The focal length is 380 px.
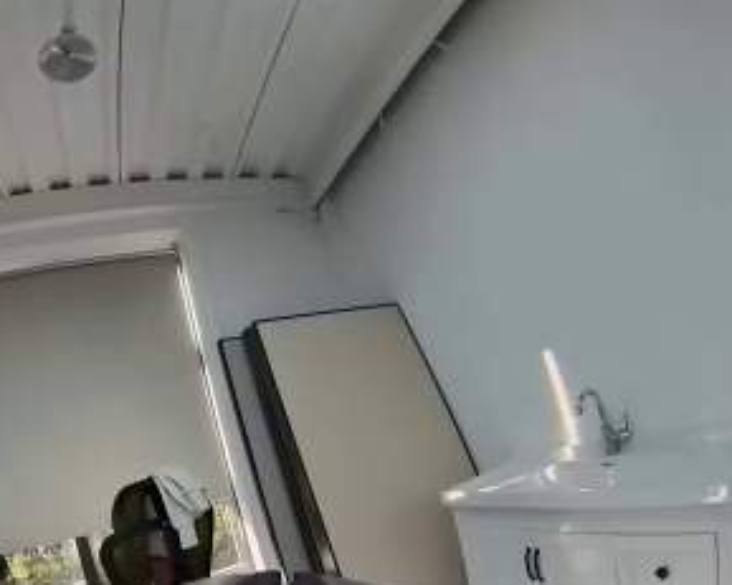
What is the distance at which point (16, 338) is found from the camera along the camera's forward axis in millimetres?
1682

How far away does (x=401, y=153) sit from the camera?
2286mm

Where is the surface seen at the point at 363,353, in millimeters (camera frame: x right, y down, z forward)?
(-9, 322, 2060)

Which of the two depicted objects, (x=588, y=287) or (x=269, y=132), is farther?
(x=269, y=132)

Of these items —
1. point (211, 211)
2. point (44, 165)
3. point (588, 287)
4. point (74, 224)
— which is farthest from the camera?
point (211, 211)

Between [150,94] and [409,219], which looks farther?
[409,219]

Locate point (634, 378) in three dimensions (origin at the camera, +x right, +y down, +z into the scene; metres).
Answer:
(1.017, 0.270, 1.322)

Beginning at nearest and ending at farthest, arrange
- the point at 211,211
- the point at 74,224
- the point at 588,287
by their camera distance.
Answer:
the point at 588,287
the point at 74,224
the point at 211,211

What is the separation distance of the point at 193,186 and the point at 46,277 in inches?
44.33

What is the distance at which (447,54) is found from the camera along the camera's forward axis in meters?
1.94

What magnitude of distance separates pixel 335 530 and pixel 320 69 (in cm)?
231.9

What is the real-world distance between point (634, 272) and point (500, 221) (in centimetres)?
63.8

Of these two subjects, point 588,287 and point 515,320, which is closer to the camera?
point 588,287

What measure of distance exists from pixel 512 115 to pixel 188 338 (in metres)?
2.12

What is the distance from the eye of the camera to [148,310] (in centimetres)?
218.2

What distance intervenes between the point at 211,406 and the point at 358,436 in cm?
97.7

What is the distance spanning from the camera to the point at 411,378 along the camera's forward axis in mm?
2096

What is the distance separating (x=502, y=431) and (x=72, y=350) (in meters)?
2.43

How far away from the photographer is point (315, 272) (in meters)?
2.70

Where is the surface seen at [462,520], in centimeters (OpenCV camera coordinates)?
(42.0, 88.4, 136.5)

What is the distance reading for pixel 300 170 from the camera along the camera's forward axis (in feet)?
9.21

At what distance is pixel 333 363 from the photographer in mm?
1940

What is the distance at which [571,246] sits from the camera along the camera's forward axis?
1.54 meters
